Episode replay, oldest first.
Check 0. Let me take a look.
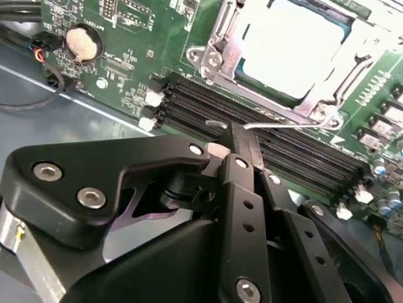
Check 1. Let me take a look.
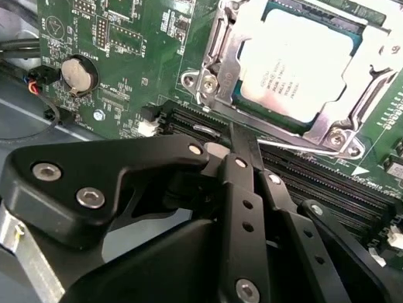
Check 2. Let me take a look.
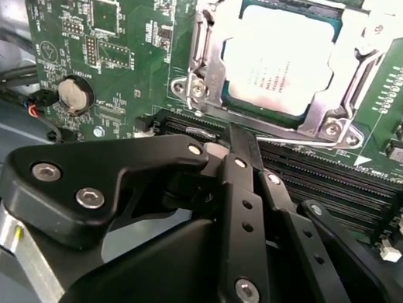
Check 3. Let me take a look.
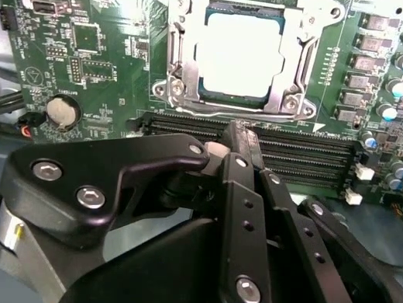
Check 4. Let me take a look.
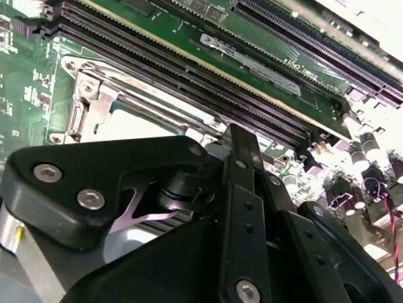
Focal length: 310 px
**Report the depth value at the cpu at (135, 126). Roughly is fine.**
7 inches

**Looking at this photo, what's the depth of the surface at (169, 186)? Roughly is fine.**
4 inches

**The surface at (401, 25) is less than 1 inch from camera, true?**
nope

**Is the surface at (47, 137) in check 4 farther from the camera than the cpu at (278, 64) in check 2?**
yep

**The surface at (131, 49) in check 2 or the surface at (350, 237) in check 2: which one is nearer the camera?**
the surface at (350, 237) in check 2

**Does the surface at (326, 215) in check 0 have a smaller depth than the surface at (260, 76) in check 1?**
yep

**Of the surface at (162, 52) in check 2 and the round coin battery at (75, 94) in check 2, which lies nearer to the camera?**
the surface at (162, 52) in check 2

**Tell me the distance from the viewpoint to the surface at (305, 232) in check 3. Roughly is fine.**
4 inches

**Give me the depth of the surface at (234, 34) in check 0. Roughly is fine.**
6 inches

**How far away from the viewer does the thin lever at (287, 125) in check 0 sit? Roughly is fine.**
8 inches

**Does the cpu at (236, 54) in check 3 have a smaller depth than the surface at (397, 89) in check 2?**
nope

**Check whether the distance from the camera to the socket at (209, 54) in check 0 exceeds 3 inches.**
yep

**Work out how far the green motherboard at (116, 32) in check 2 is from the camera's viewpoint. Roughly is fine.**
7 inches

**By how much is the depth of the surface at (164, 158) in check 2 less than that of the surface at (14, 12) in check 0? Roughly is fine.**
4 inches

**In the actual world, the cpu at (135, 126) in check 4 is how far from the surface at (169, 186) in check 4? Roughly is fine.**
3 inches

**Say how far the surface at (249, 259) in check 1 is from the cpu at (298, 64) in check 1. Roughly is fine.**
4 inches

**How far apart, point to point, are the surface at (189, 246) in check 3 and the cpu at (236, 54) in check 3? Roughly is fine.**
5 inches

